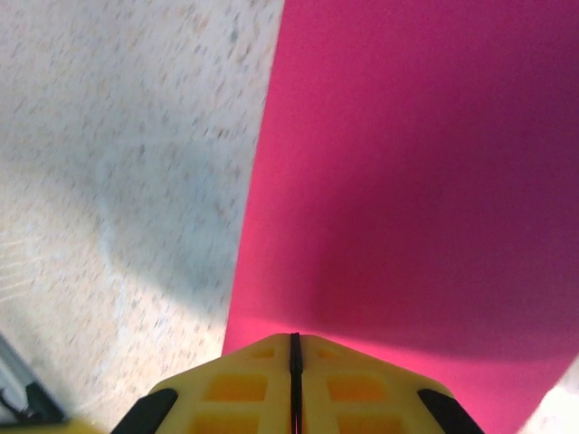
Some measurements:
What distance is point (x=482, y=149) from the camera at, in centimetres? 9 cm
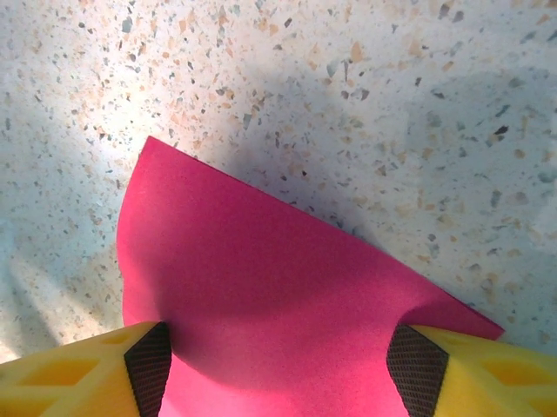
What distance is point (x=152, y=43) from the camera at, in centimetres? 11 cm
